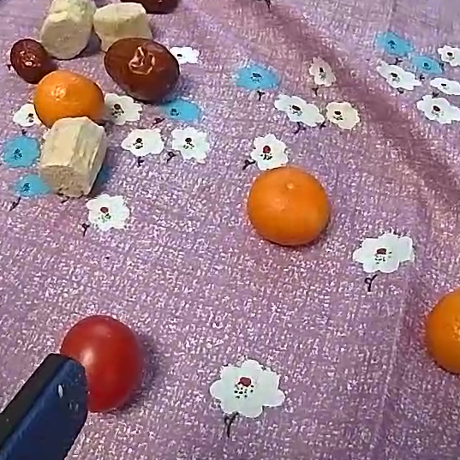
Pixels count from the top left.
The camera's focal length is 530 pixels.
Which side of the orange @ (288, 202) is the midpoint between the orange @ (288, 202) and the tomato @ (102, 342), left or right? left
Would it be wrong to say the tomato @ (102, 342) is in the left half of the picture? no
